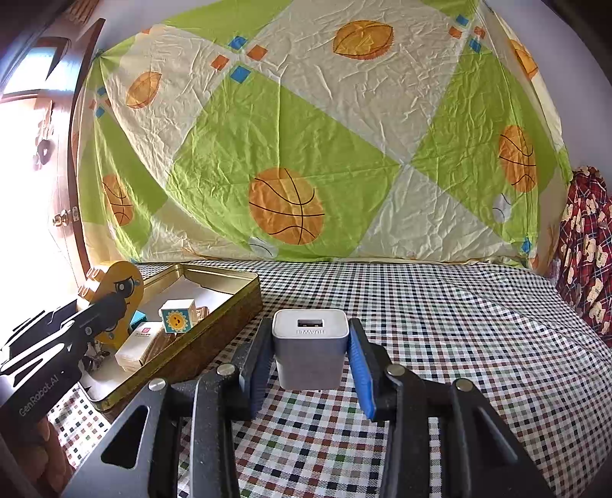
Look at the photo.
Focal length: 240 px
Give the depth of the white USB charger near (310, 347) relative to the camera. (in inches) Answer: The depth is 4.2in.
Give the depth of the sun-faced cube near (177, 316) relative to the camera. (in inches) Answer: The depth is 9.3in.
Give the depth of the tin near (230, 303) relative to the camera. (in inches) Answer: The depth is 10.7in.
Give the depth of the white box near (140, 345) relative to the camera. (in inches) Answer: The depth is 8.1in.
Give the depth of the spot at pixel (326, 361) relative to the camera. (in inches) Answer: The depth is 4.4in.
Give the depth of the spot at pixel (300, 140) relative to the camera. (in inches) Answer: The depth is 16.1in.
